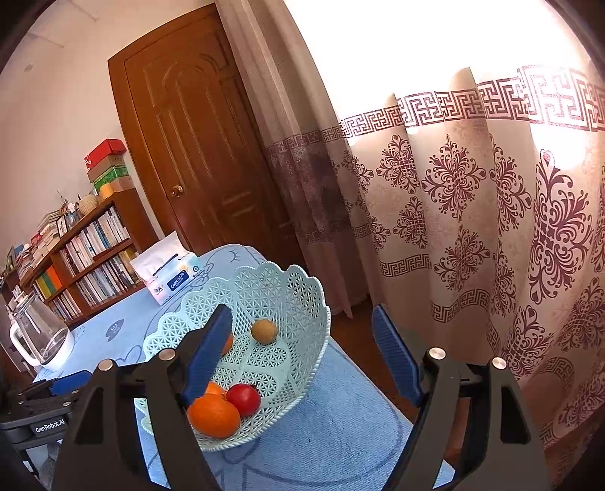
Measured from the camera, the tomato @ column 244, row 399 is 152 mm away.
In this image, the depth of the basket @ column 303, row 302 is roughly 228 mm.
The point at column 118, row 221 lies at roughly 1019 mm from the camera.
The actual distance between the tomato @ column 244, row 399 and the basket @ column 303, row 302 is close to 110 mm.
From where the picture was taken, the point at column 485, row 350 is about 336 mm away.
